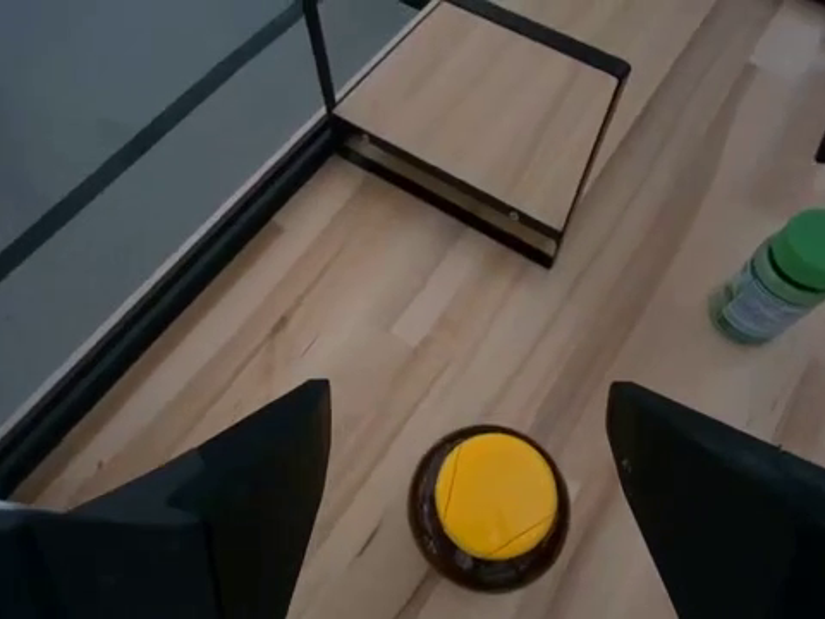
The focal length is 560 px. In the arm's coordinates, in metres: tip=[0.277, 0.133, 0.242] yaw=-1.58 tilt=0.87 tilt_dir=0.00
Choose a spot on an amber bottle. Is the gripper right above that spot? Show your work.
Amber bottle: at (488, 506)
Spot straight below the gripper: (463, 520)
Error right in the image ~ 0.010 m
Error up in the image ~ 0.005 m
Image right, in the arm's axes = (cos(yaw), sin(yaw)) = (cos(-1.58), sin(-1.58)) = (-0.009, -1.000)
Image up, in the arm's axes = (-sin(yaw), cos(yaw)) = (1.000, -0.009)
Move = error right * image right + error up * image up = 0.010 * (-0.009, -1.000) + 0.005 * (1.000, -0.009) = (0.005, -0.010) m
Target = tip + move = (0.277, 0.133) + (0.005, -0.010) = (0.282, 0.123) m
Distance to move = sqrt(0.005**2 + (-0.010)**2) = 0.011 m
Lined up (within 0.02 m)? 0.011 < 0.02, so yes
